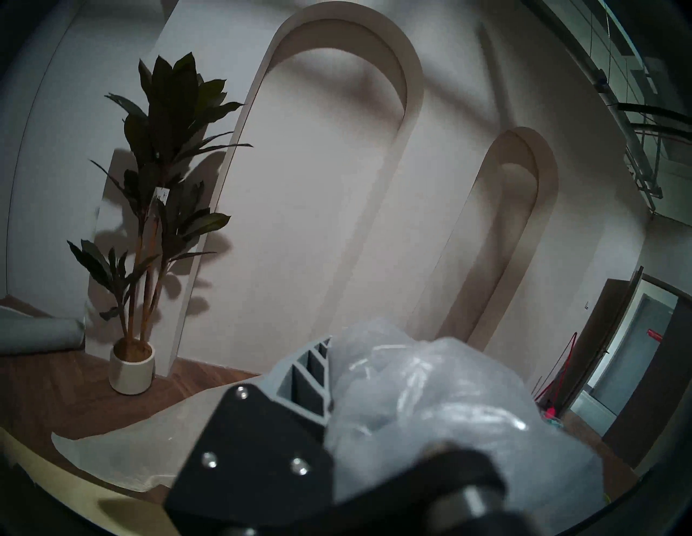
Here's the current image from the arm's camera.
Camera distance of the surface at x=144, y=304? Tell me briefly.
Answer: Approximately 1.129 metres.
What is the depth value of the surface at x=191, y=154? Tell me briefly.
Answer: Looks like 0.964 metres.
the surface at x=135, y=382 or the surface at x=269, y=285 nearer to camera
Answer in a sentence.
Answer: The nearer one is the surface at x=135, y=382.
